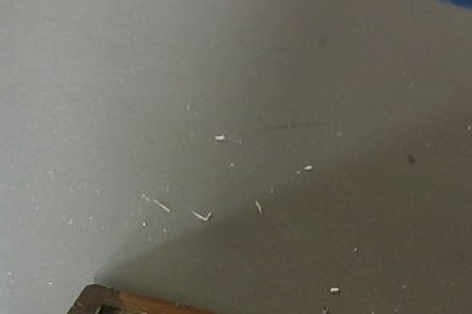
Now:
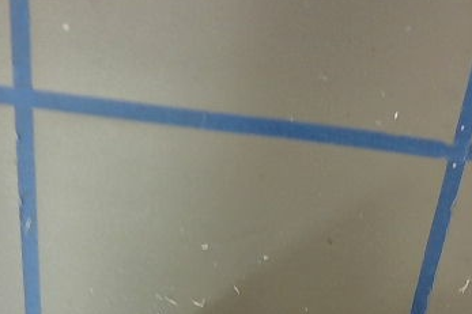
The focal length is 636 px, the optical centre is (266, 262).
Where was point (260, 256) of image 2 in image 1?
[301, 163]
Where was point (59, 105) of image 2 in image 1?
out of view
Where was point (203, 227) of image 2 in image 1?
[220, 106]
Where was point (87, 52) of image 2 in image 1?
out of view
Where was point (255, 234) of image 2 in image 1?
[298, 129]
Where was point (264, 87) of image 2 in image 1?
out of view
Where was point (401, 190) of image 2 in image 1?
out of view
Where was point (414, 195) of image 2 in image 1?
out of view
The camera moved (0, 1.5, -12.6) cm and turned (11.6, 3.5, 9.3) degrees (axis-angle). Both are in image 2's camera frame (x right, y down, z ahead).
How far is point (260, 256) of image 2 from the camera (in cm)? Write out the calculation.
Same point in image 1: (301, 163)
Lens distortion: small
With the camera's turn undone = (301, 163) rotated by (-11.6, -3.5, -9.3) degrees = (256, 291)
Shift in y = 291 - 256 = 35 px
Pixels from centre = 291 - 262 = 29 px
Depth = (focal length * move down - pixels from centre * move ahead) / shift = (636 * 1.5 - 29 * (-12.6)) / 35 = (954 - (-365.4)) / 35 = 1319.4 / 35 = 37.7 cm
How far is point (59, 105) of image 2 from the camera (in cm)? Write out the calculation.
Same point in image 1: out of view, so can't triangulate
Estimated depth: about 34.1 cm
